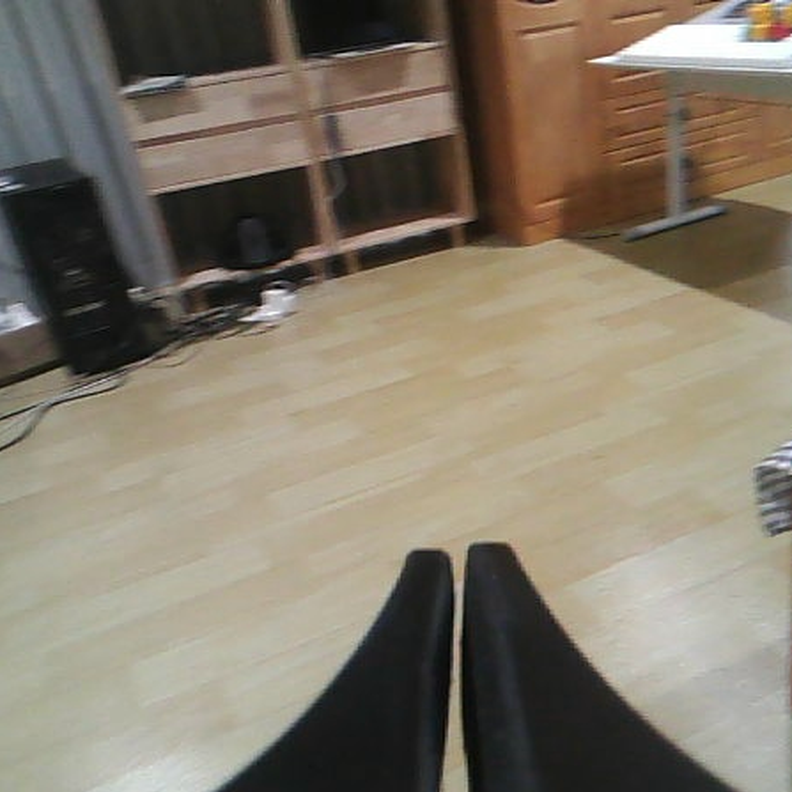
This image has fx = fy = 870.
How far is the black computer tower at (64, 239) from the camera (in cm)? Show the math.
True size ≈ 69.5 cm
Edges: (32, 164), (118, 366)
Size in pixels = √((118 − 32)² + (366 − 164)²) = 220 px
Distance from the camera = focal length × true size / size in pixels = 870 × 69.5 / 220 = 274.8 cm
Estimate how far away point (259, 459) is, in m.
2.126
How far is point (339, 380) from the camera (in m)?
2.492
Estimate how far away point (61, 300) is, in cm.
265.0
